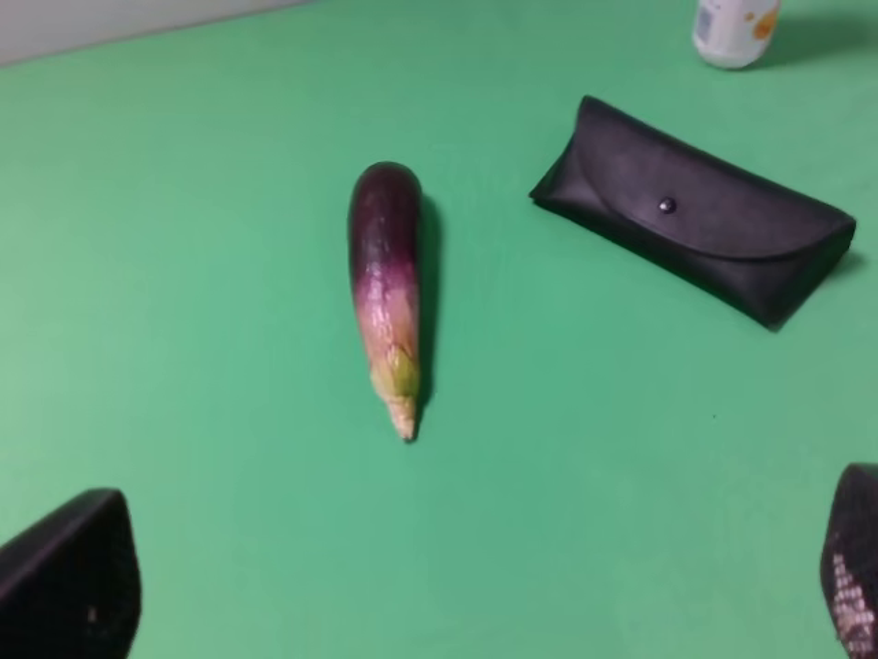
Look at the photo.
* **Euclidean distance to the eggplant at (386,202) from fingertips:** 34 cm
